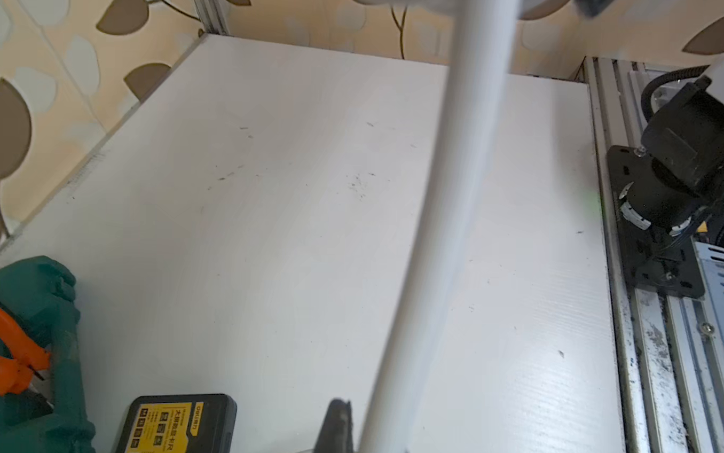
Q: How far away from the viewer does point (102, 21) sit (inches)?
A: roughly 21.1 in
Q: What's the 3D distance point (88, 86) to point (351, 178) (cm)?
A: roughly 42.7 cm
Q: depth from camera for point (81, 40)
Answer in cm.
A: roughly 51.4 cm
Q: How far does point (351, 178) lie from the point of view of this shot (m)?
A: roughly 0.481 m
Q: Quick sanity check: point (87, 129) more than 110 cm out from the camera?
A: no
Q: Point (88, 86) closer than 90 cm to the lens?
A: yes
